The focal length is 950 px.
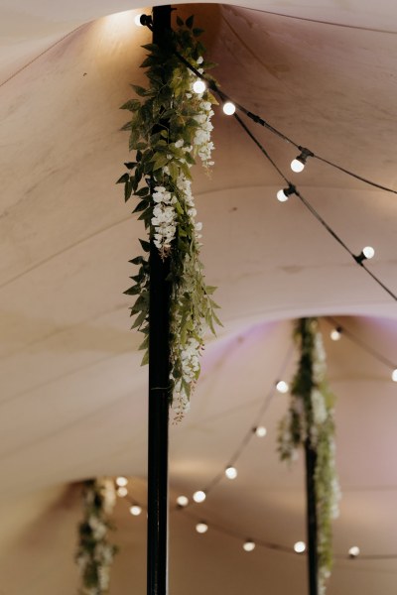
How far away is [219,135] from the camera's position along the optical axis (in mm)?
5742

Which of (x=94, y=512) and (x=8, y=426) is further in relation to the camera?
(x=94, y=512)

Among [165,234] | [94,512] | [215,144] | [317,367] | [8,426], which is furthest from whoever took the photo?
[94,512]

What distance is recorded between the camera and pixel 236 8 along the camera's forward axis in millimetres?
4660

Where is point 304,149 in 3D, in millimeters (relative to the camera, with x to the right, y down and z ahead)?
(541, -759, 4836)

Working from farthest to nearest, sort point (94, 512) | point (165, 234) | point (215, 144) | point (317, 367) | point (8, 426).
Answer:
point (94, 512)
point (317, 367)
point (8, 426)
point (215, 144)
point (165, 234)

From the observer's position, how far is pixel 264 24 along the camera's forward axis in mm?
4594

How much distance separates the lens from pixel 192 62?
446 cm

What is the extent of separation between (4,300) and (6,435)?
8.04 feet

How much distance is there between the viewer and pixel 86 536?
12453mm

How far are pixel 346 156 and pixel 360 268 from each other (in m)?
1.70

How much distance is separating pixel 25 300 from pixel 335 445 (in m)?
5.54

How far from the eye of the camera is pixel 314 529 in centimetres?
1026

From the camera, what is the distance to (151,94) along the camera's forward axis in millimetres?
4379

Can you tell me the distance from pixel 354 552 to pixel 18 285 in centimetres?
782

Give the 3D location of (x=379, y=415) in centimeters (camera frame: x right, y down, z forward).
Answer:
(202, 131, 1056)

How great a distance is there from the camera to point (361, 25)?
4074 millimetres

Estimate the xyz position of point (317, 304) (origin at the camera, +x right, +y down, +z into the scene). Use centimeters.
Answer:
(102, 6, 815)

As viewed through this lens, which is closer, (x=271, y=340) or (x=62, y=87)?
(x=62, y=87)

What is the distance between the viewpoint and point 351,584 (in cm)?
1296

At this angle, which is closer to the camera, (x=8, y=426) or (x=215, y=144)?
(x=215, y=144)

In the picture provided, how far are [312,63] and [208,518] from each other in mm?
9232

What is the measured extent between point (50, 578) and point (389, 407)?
5170 mm
